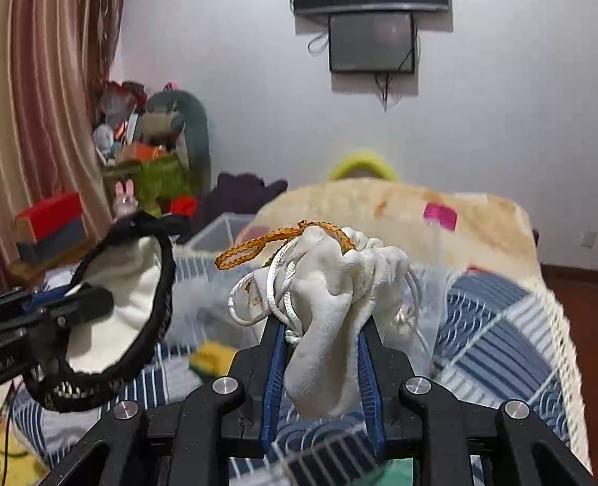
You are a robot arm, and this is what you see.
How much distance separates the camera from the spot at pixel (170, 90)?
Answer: About 5.6 feet.
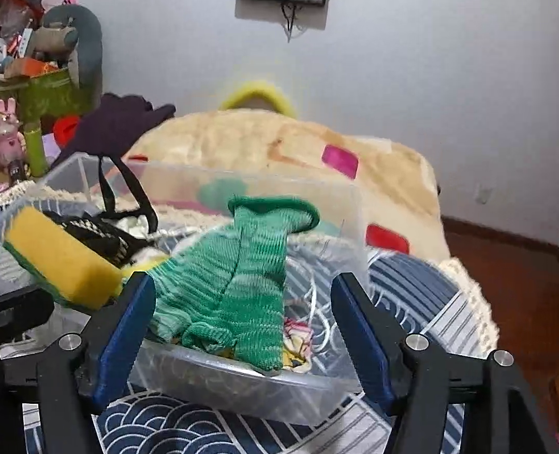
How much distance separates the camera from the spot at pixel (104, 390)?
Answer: About 0.2 feet.
